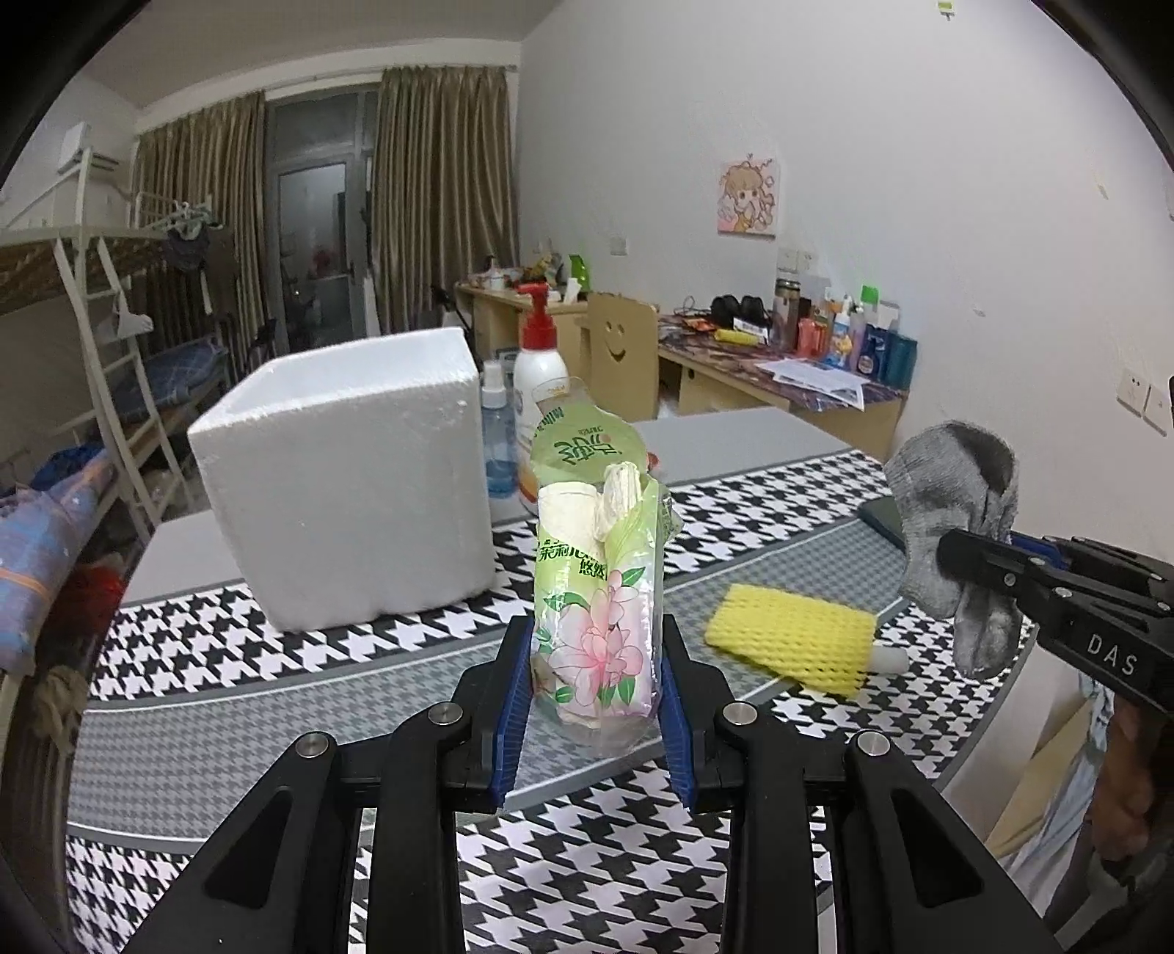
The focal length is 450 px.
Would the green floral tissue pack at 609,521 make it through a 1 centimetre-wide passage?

nope

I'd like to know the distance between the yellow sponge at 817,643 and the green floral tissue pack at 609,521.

20.4 centimetres

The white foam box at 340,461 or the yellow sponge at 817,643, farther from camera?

The more distant is the yellow sponge.

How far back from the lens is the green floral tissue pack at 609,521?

It's about 11.9 centimetres away.

